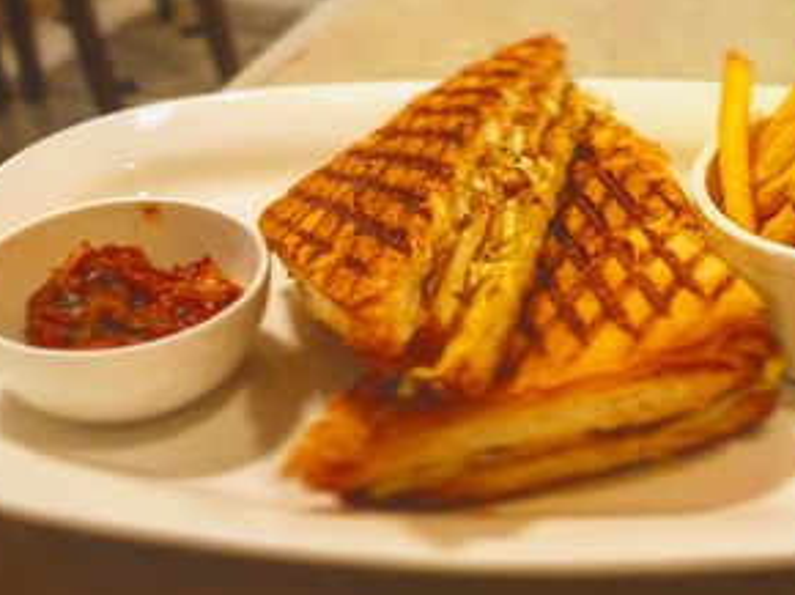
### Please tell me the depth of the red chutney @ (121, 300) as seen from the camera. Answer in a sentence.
The estimated depth of the red chutney @ (121, 300) from the camera is 47.6cm.

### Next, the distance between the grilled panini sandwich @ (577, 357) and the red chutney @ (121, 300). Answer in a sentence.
A string stretched from the grilled panini sandwich @ (577, 357) to the red chutney @ (121, 300) would measure 12.5cm.

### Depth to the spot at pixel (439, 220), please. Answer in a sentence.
From the viewpoint of this photo, the spot at pixel (439, 220) is 48.2cm away.

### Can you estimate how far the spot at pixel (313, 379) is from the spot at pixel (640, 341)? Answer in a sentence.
distance from the spot at pixel (640, 341) to the spot at pixel (313, 379) is roughly 10.0cm

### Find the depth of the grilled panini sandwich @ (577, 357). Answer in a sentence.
The camera sees the grilled panini sandwich @ (577, 357) at a depth of 43.4cm.

